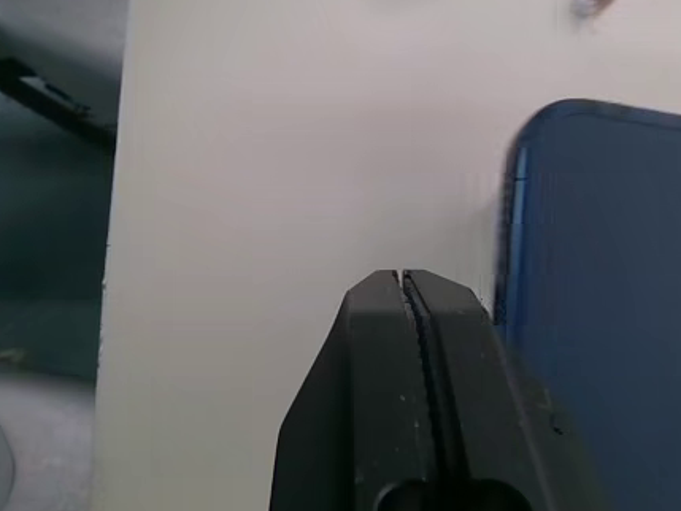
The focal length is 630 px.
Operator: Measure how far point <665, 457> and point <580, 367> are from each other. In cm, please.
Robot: 1.9 centimeters
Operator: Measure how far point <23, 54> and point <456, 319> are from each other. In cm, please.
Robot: 32.5 centimeters
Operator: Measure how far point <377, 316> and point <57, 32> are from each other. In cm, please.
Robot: 30.9 centimeters
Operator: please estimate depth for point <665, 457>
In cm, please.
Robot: 9.5 centimeters
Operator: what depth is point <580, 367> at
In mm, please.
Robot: 94 millimeters
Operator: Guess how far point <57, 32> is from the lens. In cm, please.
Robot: 31.7 centimeters
